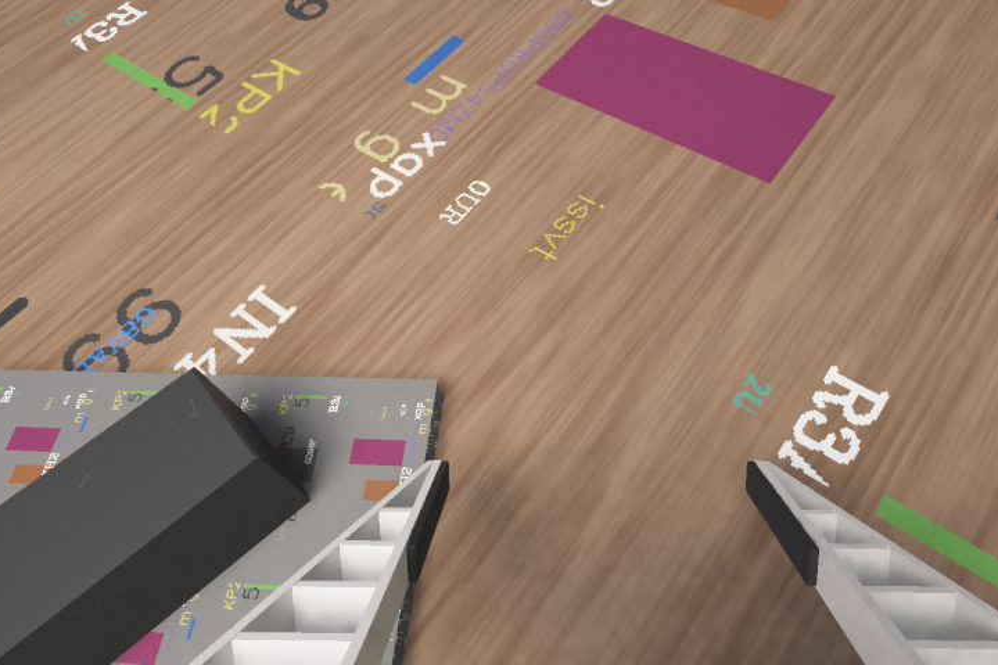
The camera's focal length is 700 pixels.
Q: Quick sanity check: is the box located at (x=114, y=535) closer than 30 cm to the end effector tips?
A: yes
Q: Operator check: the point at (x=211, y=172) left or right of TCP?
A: left
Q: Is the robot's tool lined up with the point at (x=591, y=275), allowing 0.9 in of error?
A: no
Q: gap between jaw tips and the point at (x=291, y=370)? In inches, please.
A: 4.2 in
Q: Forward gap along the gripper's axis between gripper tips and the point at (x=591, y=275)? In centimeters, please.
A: 6.8 cm
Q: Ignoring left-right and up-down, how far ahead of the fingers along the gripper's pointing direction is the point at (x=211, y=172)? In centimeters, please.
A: 11.4 cm
